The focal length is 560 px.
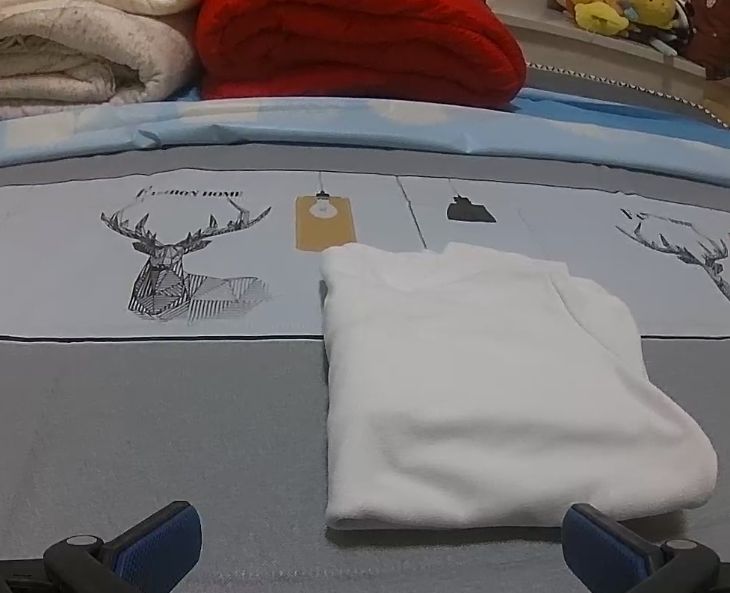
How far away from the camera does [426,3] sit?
81.4cm

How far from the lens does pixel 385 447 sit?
0.293m

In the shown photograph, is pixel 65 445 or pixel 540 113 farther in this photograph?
pixel 540 113

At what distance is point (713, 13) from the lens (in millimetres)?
1302

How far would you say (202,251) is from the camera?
513 mm

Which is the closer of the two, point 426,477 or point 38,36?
point 426,477

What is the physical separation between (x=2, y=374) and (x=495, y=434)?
1.191ft

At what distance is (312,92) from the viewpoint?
2.958 ft

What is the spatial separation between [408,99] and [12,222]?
0.671 meters

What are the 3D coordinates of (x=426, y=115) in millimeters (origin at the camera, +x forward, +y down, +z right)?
(852, -293, 95)

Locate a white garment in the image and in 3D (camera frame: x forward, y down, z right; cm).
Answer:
(489, 390), at (32.0, 5.5, 7.4)

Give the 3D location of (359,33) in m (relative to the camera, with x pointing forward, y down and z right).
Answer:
(0.841, -0.435, -0.013)

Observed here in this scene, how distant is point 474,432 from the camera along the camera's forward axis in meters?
0.299

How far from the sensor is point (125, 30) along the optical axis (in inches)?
30.33

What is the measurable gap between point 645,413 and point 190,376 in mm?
309

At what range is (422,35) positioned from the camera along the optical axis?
848 millimetres

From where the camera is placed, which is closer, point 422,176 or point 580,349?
point 580,349

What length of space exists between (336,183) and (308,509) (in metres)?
0.443
